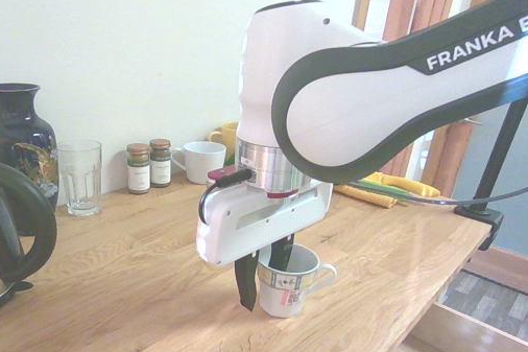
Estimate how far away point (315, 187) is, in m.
0.504
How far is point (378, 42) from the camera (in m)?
0.351
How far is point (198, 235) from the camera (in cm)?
43.6
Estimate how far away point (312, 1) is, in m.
0.362
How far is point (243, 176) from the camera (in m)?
0.427
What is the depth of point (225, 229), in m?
0.419
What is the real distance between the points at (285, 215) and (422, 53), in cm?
25.3
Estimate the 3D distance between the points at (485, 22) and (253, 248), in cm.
29.4
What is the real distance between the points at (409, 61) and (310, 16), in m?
0.136
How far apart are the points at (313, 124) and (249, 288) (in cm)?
26.5
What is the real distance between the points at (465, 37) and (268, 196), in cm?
23.8
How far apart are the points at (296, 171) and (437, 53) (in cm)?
18.8
